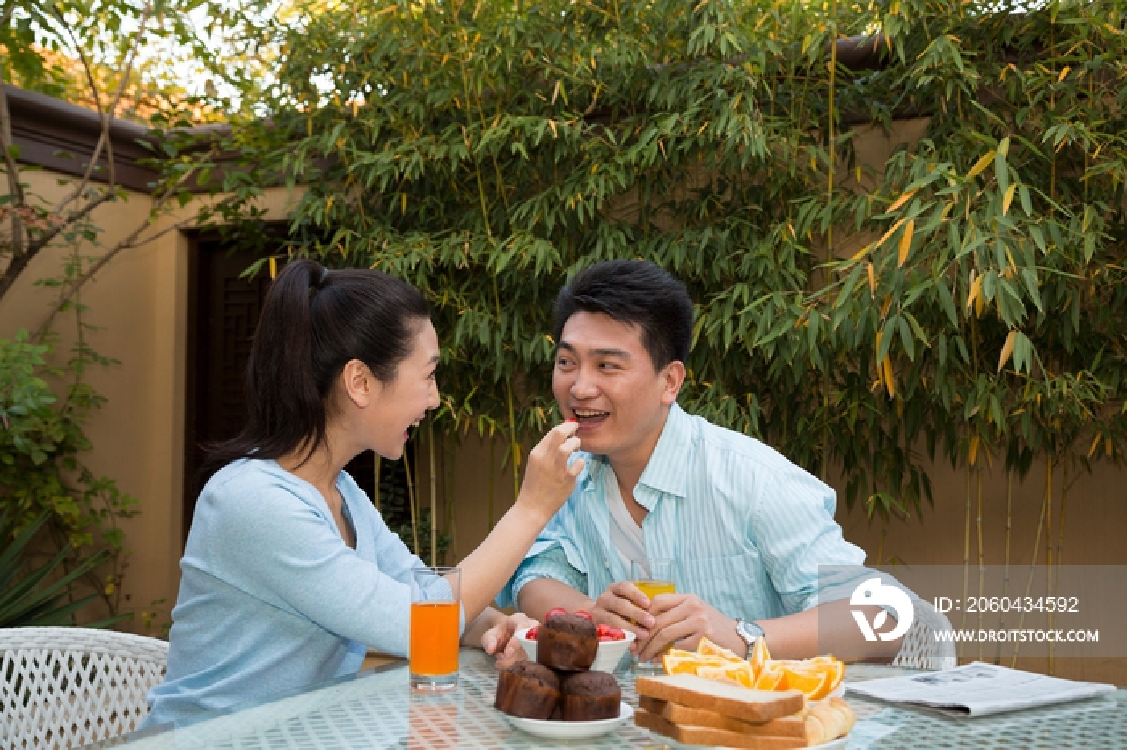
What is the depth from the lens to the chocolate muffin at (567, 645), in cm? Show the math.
Edges: (536, 642), (598, 642)
Real size across the view ≈ 7.0 cm
Size in the image = 598 − 536 = 62 px
Focal length ≈ 1110 px
Distance from the camera = focal length × real size / size in the image = 1110 × 7.0 / 62 = 125.3 cm
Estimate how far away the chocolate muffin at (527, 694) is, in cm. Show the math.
Edges: (496, 691), (560, 691)
Real size across the view ≈ 7.1 cm
Size in the image = 560 − 496 = 64 px
Distance from the camera = focal length × real size / size in the image = 1110 × 7.1 / 64 = 123.1 cm
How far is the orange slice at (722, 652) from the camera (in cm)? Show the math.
Edges: (700, 639), (744, 660)
Real size across the view ≈ 5.9 cm
Size in the image = √((744 − 700)² + (660 − 639)²) = 49 px
Distance from the camera = focal length × real size / size in the image = 1110 × 5.9 / 49 = 133.7 cm
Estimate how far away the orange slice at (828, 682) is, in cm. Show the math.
Edges: (820, 656), (820, 700)
Real size across the view ≈ 4.8 cm
Size in the image = 700 − 656 = 44 px
Distance from the camera = focal length × real size / size in the image = 1110 × 4.8 / 44 = 121.1 cm
